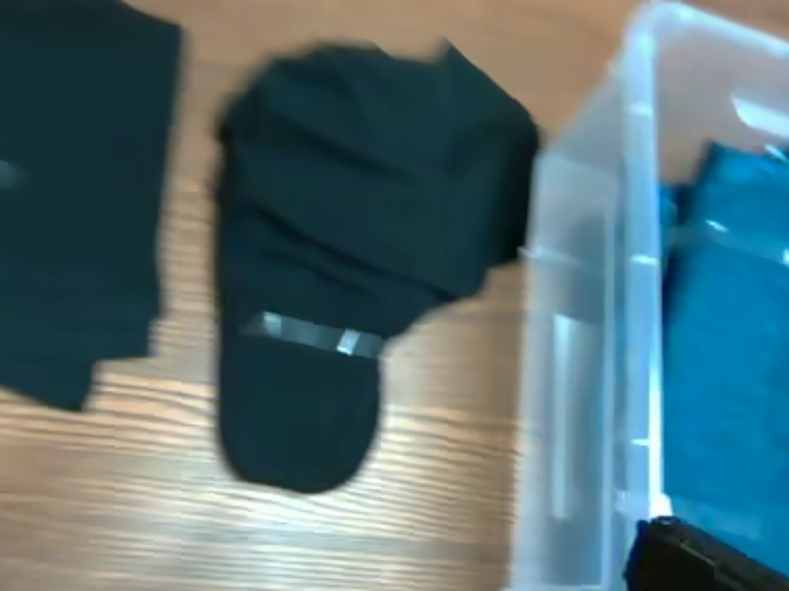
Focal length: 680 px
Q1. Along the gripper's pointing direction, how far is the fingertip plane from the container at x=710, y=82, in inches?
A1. 12.7in

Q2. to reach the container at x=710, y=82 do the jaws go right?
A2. yes

